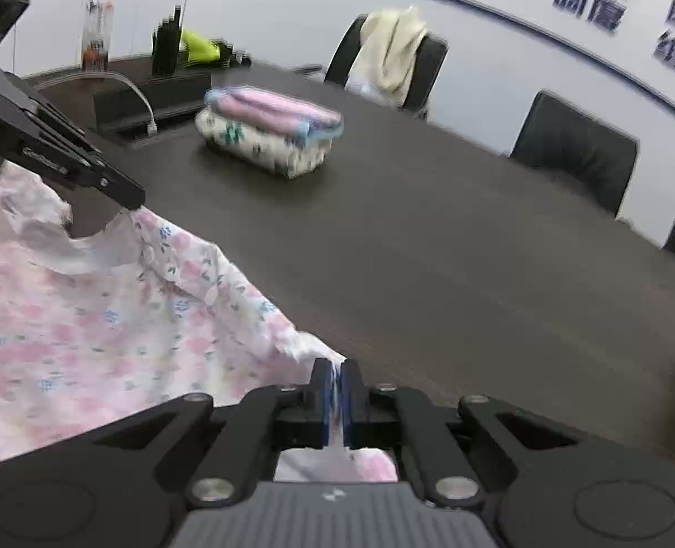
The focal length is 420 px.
need distance the surface at [492, 256] to the surface at [343, 158]
No need to be exact.
I get 27 cm.

need distance the surface at [236, 241] to the surface at [180, 120]
No need to be exact.
I get 35 cm.

need distance the surface at [499, 250] to the surface at [237, 375]
No need to be exact.
I get 42 cm.

Answer this for the image: the surface at [180, 120] closer to the camera than the surface at [499, 250]? (yes/no)
no

I'm trying to tell which is farther from the camera, the surface at [236, 241] or the surface at [492, 256].
The surface at [492, 256], I'd say.

